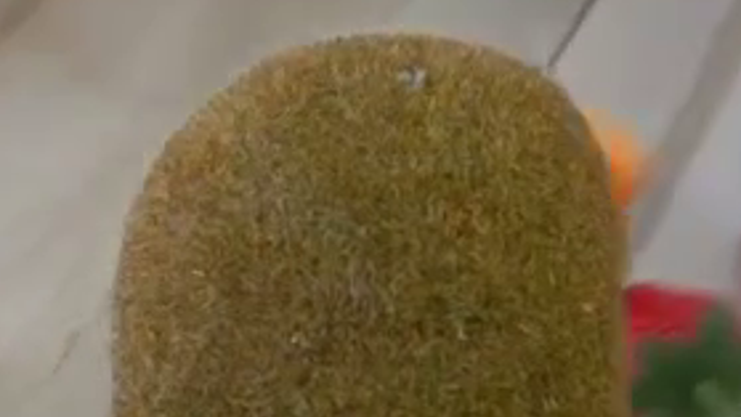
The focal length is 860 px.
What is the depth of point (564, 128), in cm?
7.9
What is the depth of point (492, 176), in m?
0.078
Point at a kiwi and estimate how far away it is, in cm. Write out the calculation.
Location: (367, 335)
Endpoints: (115, 373), (622, 373)
Size in pixels = 622 − 115 = 507 px
Actual size ≈ 4.8 cm
Depth = focal length × actual size / size in pixels = 860 × 4.8 / 507 = 8.1 cm
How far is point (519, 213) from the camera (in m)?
0.077
